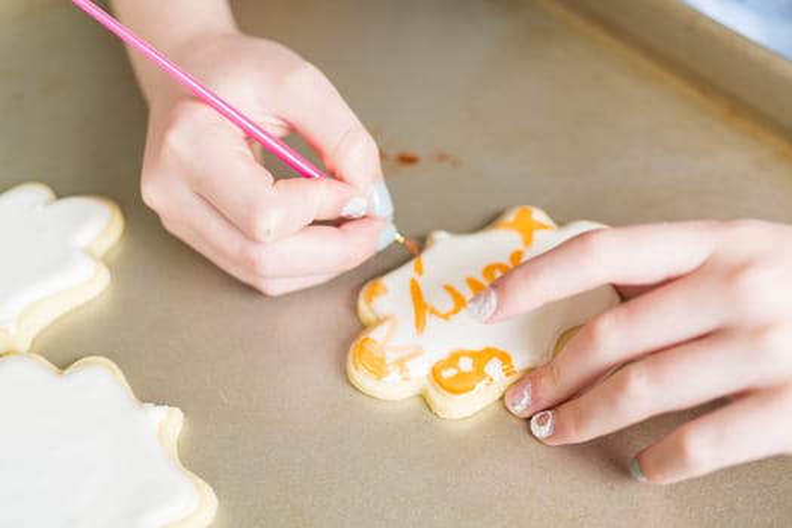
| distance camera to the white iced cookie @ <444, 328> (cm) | 38 |
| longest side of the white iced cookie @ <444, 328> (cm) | 9 |
